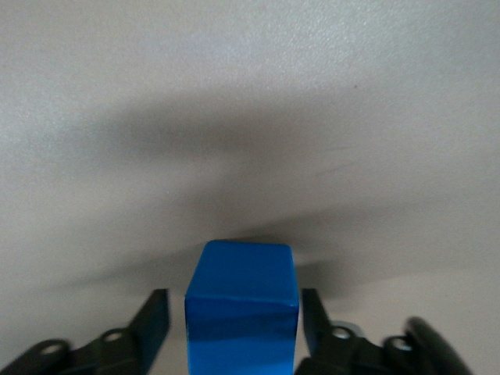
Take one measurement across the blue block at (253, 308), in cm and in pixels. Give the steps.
Physical size ≈ 4.7 cm
Opposite edges: (185, 308), (298, 308)
Size in pixels = 298 - 185 = 113 px
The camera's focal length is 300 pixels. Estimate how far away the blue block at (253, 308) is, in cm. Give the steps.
Depth = focal length * physical size / size in pixels = 300 * 4.7 / 113 = 12.5 cm
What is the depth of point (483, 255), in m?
0.169
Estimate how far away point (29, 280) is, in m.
0.188
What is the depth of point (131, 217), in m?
0.171
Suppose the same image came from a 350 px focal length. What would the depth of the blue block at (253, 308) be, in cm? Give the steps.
Depth = focal length * physical size / size in pixels = 350 * 4.7 / 113 = 14.6 cm
